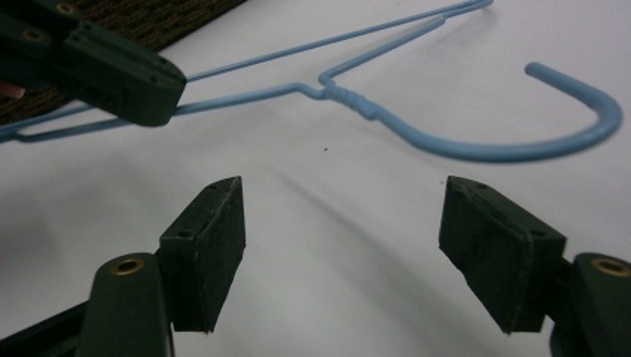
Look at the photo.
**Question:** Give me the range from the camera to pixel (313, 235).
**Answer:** Approx. 0.159 m.

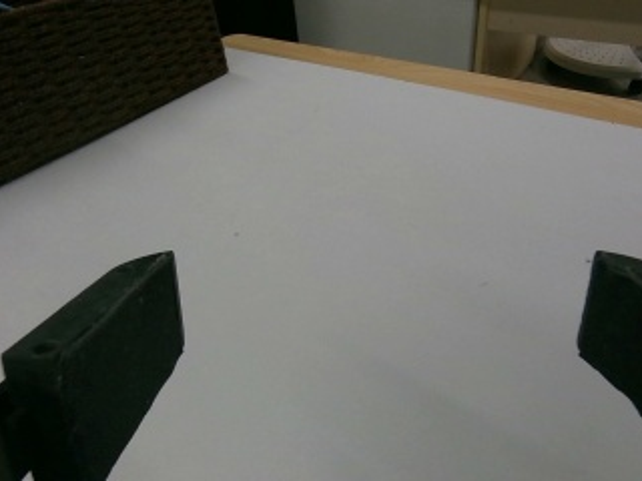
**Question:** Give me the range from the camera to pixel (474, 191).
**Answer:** Approx. 0.307 m.

